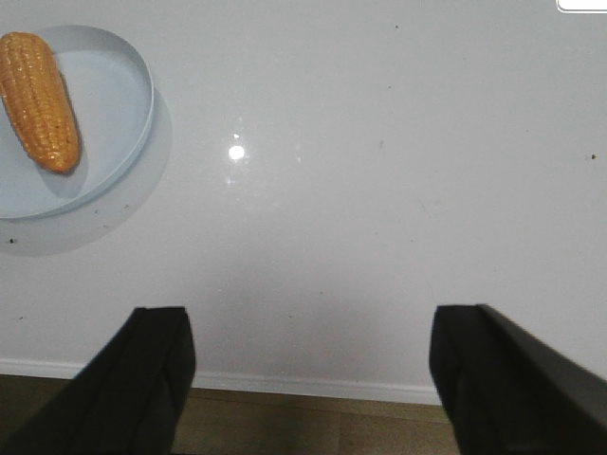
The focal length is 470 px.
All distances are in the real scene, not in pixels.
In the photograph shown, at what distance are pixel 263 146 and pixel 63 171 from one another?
15.4cm

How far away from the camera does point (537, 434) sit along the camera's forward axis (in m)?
0.073

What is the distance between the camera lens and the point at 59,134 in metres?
0.357

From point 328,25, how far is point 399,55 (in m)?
0.071

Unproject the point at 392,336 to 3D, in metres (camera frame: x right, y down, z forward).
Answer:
(0.060, 0.078, 0.305)

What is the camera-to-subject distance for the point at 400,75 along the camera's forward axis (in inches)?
15.28

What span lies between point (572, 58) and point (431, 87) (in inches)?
4.57

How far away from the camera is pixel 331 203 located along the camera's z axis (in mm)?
347

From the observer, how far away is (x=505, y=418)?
77 millimetres

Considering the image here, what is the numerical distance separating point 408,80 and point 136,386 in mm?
355

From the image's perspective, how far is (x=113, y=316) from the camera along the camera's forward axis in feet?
1.067

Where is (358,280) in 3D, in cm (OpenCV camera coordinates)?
(4.0, 4.4, 32.2)

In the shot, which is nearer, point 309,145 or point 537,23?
point 309,145

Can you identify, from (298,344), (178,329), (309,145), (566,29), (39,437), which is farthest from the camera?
(566,29)

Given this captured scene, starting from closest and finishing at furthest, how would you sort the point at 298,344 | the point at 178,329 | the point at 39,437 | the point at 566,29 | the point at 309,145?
the point at 39,437
the point at 178,329
the point at 298,344
the point at 309,145
the point at 566,29

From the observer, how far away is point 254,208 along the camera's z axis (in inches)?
13.79

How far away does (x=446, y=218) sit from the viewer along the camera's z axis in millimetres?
334

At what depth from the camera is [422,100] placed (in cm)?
37.7

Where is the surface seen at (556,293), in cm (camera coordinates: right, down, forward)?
(16.7, 5.0, 30.7)

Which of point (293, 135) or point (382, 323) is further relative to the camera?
point (293, 135)

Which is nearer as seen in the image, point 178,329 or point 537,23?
point 178,329

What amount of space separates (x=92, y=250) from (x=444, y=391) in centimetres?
30.9

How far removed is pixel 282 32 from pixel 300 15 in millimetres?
25
